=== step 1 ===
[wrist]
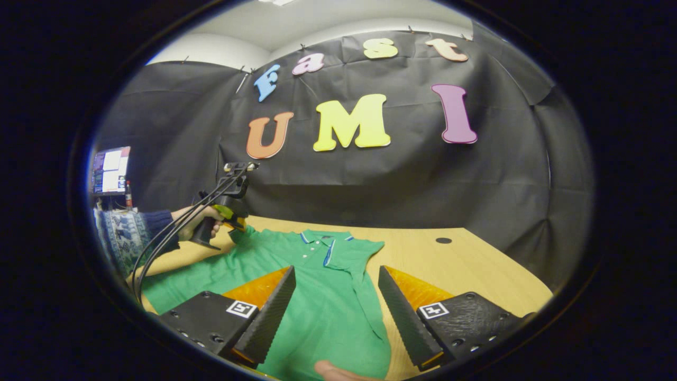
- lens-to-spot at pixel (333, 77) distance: 27.0 in.
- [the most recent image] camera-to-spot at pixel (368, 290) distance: 10.2 in.
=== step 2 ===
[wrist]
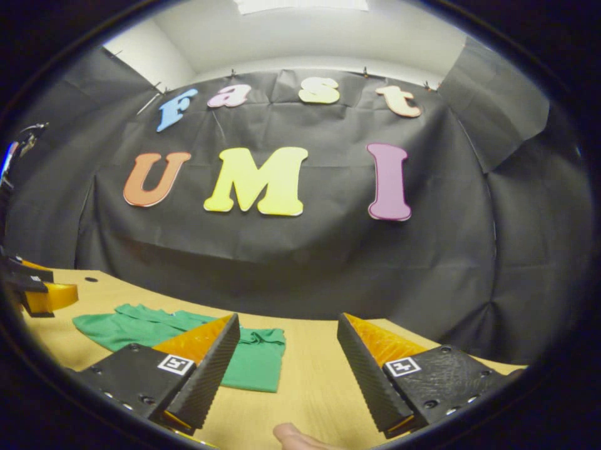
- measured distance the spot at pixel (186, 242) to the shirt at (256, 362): 18.8 in.
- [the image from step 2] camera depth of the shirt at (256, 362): 9.9 in.
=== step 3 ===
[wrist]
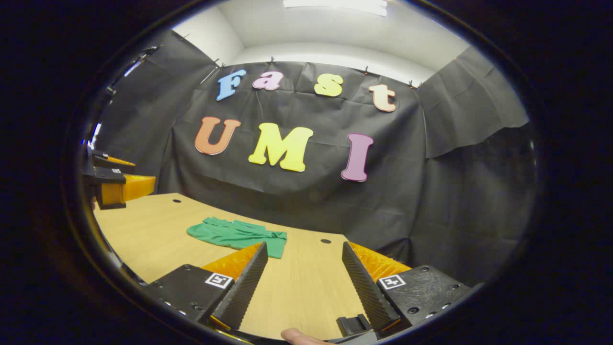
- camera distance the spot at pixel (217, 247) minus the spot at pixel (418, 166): -14.2 in.
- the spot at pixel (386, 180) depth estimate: 32.1 in.
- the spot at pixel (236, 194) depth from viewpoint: 32.6 in.
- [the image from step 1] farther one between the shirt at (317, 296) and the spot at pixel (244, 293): The shirt at (317, 296).
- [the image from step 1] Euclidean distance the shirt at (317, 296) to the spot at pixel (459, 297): 10.0 in.
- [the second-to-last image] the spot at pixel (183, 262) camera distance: 21.9 in.
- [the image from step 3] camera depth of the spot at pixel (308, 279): 14.8 in.
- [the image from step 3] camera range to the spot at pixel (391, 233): 30.0 in.
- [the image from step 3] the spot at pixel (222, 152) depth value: 33.2 in.
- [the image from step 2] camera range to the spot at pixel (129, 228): 22.2 in.
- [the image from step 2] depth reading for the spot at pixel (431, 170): 23.6 in.
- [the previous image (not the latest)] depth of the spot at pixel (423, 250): 21.8 in.
